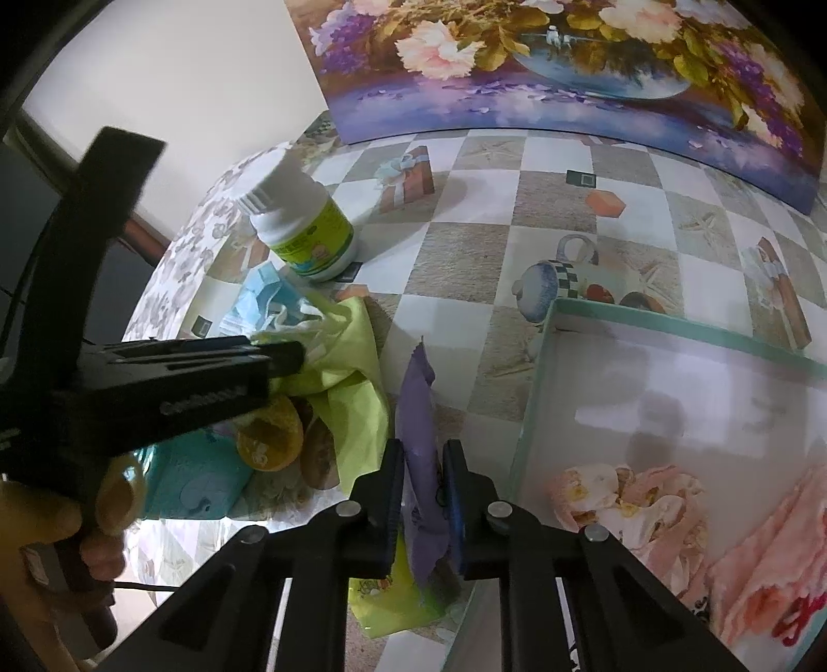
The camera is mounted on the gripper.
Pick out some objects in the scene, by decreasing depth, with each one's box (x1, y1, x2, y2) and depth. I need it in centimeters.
light green cloth: [271, 293, 389, 495]; 18.1 cm
round orange object: [235, 395, 303, 471]; 18.1 cm
white pill bottle: [232, 143, 357, 282]; 17.4 cm
teal package: [135, 423, 253, 520]; 15.3 cm
yellow green packet: [348, 534, 445, 638]; 12.1 cm

